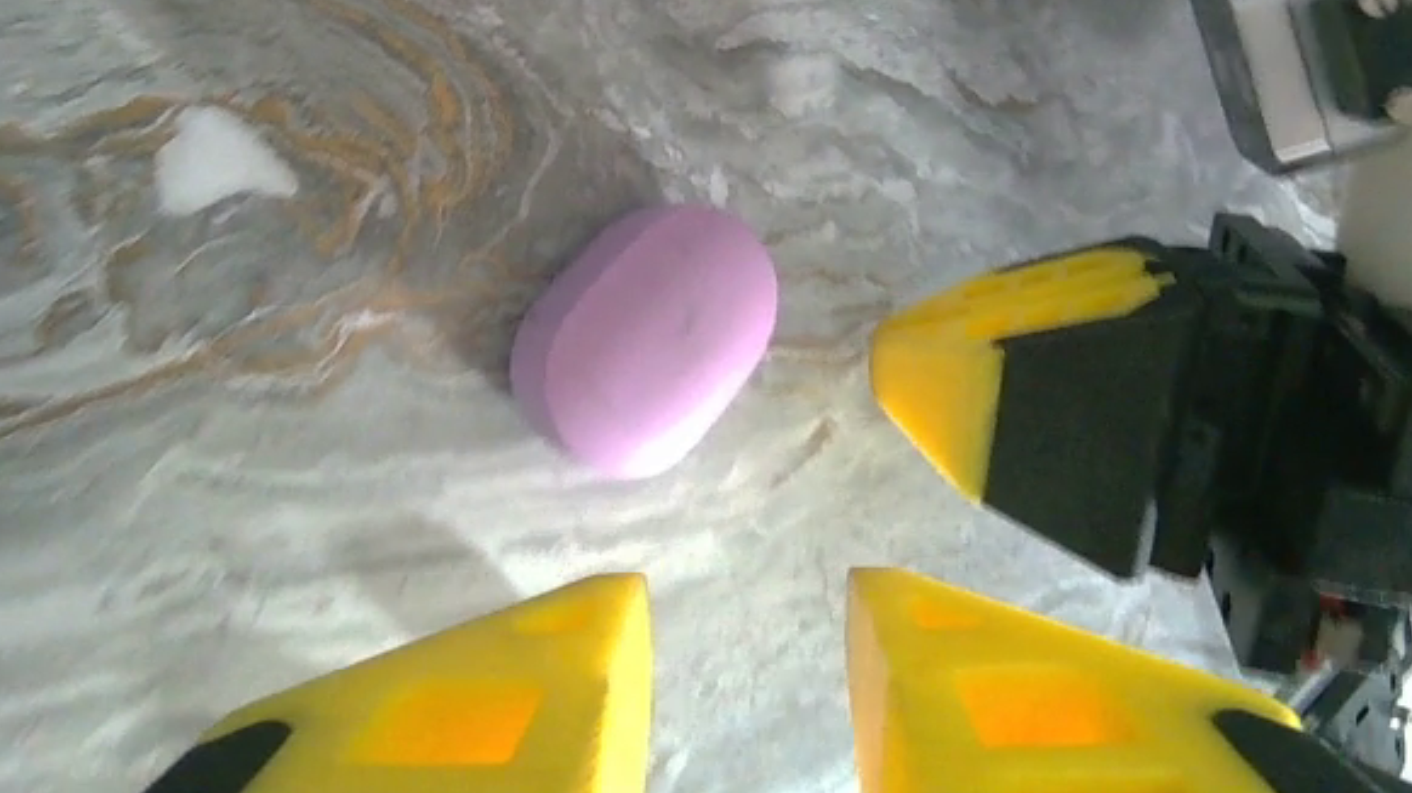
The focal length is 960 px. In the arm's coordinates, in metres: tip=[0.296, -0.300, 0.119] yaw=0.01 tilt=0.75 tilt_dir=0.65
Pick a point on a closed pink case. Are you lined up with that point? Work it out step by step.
Closed pink case: at (646, 335)
Going straight down, the gripper lands at: (399, 435)
Offset right in the picture ≈ 0.039 m
Offset up in the picture ≈ 0.019 m
Picture right, in the arm's axes = (cos(yaw), sin(yaw)) = (cos(0.01), sin(0.01)) = (1.000, 0.010)
Picture up, in the arm's axes = (-sin(yaw), cos(yaw)) = (-0.010, 1.000)
Move = offset right · picture right + offset up · picture up = 0.039 · (1.000, 0.010) + 0.019 · (-0.010, 1.000) = (0.039, 0.019) m
Target = tip + move = (0.296, -0.300) + (0.039, 0.019) = (0.335, -0.281) m
Length of the move = √(0.039² + 0.019²) = 0.043 m
Lined up (within 0.02 m)? 0.043 ≥ 0.02, so no
